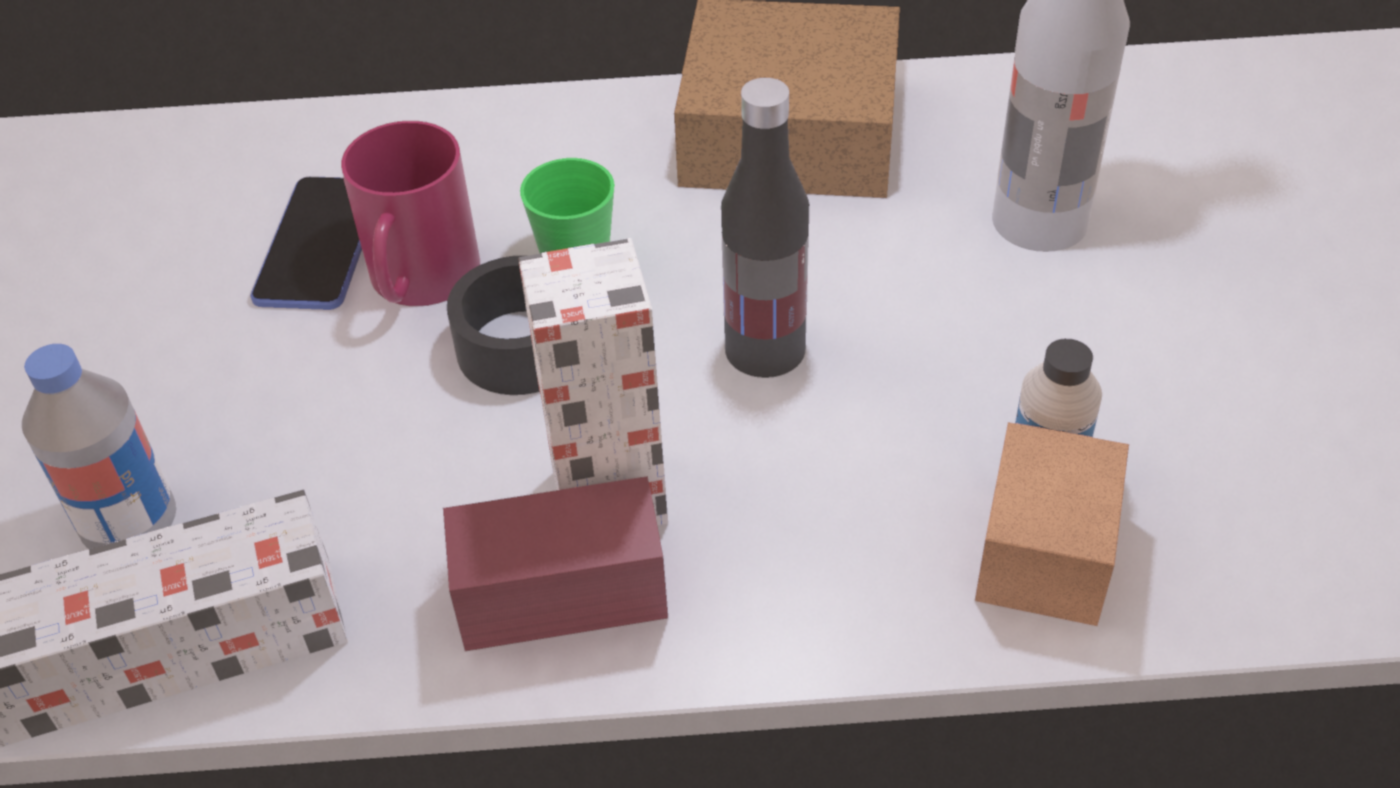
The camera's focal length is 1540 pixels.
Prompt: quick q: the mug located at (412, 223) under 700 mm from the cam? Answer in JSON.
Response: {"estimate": false}

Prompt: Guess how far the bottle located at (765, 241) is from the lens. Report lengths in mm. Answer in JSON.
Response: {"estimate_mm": 1018}

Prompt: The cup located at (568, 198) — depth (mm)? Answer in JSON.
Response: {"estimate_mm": 1189}

